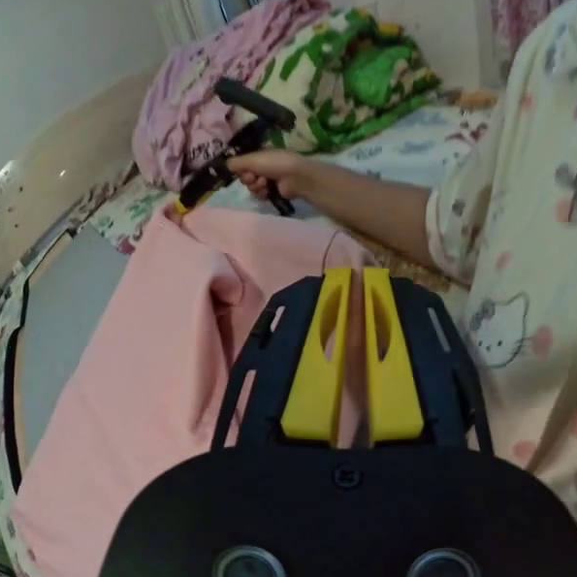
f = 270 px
the point at (202, 135) → the point at (239, 115) length (millimetres): 145
the point at (492, 89) → the point at (134, 109) length (millimetres): 2533
the point at (165, 48) → the point at (200, 69) length (millimetres): 1712
farthest of the point at (336, 136) and the point at (239, 115): point at (239, 115)
the point at (202, 135) distance from lens (millimetres): 813
the point at (492, 89) or the point at (134, 109) farther away: point at (134, 109)
camera range to the point at (200, 69) (millimetres): 862
